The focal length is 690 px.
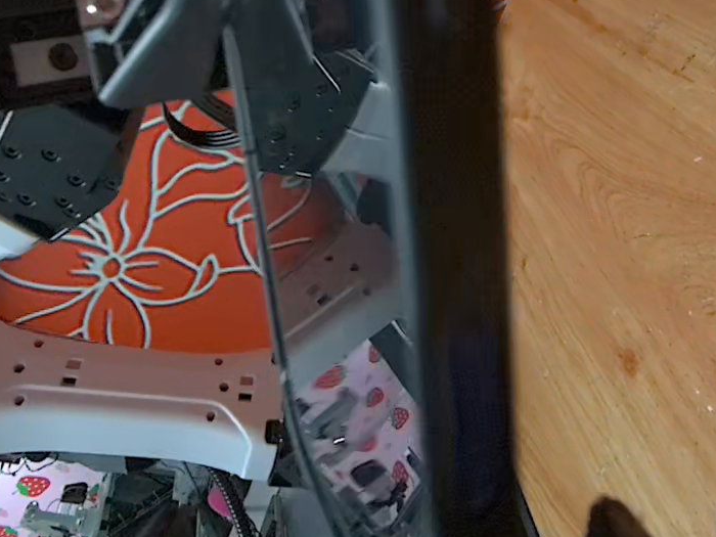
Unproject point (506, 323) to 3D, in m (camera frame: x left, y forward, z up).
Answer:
(-0.013, 0.062, -0.004)

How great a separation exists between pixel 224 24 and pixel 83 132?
14.3cm

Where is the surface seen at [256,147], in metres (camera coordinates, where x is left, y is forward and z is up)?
(0.018, 0.121, 0.021)

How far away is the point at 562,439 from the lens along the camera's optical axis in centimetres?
42.7

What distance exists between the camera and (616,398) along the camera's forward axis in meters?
0.389

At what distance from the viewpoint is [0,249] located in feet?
0.940

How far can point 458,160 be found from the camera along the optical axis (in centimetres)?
5.5

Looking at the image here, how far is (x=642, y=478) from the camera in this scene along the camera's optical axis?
1.188ft

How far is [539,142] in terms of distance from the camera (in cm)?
51.3

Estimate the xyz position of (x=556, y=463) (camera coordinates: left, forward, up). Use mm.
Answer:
(-119, 428, -105)

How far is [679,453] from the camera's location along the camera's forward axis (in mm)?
341

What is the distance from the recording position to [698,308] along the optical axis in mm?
344

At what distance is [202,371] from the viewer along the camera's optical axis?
0.459m
